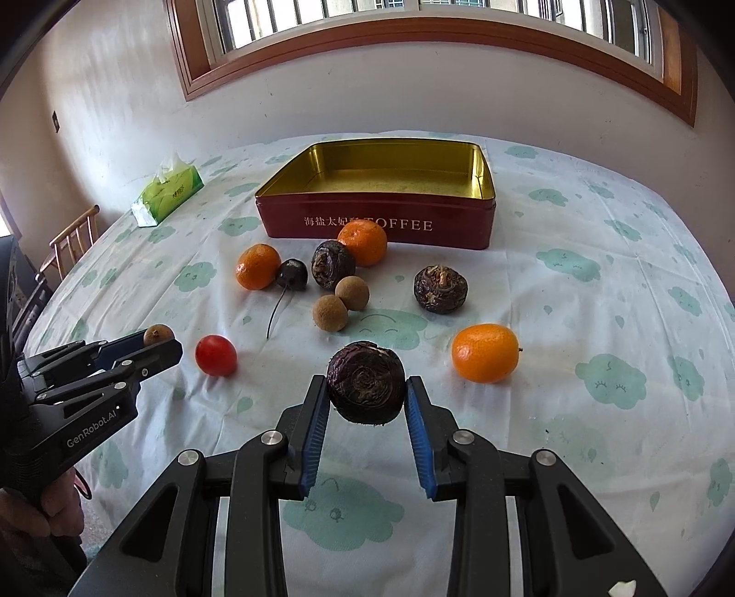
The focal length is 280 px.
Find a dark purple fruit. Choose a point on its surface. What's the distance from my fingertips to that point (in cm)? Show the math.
Where the fingertips would meet: pixel (368, 389), depth ≈ 12.9 cm
Dark purple fruit: pixel (333, 262), depth ≈ 20.4 cm
Ahead = object depth - fingertip depth = 20.4 - 12.9 = 7.5 cm
Right of the fingertips ≈ -2.5 cm
Down from the fingertips ≈ -7.3 cm
Straight-line distance = √(ahead² + right² + down²) = √(7.5² + (-2.5)² + (-7.3)²) = 10.8 cm
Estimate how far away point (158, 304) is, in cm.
24.9
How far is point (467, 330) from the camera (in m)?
0.158
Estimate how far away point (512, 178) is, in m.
0.335
